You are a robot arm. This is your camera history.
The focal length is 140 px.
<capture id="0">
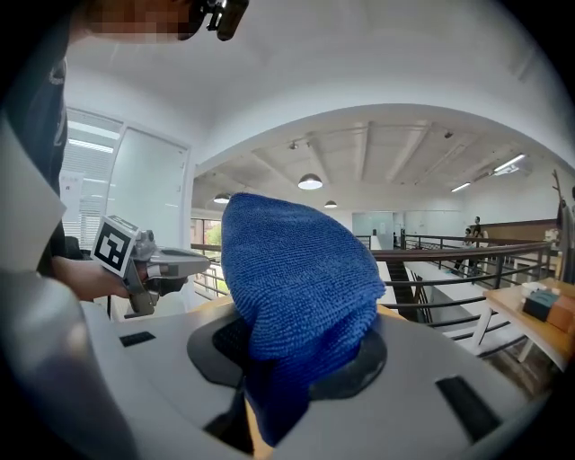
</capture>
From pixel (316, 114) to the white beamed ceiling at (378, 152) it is 3.38 m.
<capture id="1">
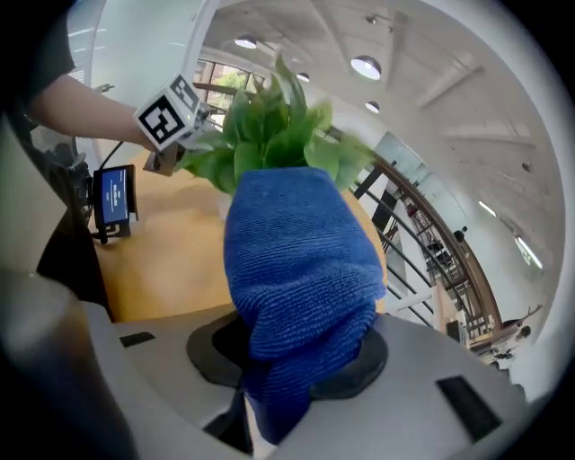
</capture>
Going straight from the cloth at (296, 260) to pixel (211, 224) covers 0.26 m.
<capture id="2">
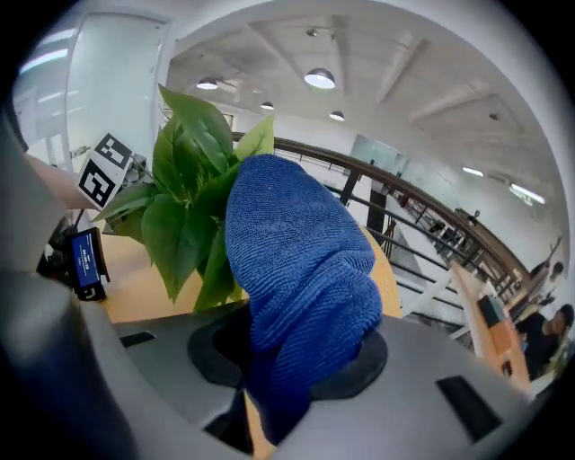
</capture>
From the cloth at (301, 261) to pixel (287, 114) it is 5.79 m.
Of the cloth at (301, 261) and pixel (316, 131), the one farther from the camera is pixel (316, 131).
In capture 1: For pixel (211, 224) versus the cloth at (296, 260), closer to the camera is the cloth at (296, 260).
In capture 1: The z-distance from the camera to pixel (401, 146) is 3.41 m.
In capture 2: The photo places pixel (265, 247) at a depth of 0.07 m.
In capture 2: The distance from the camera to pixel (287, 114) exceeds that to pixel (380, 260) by 3.64 m.
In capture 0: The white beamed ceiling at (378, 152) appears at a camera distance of 3.10 m.
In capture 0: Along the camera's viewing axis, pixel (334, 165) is 4.07 m out.
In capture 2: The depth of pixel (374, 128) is 3.51 m.
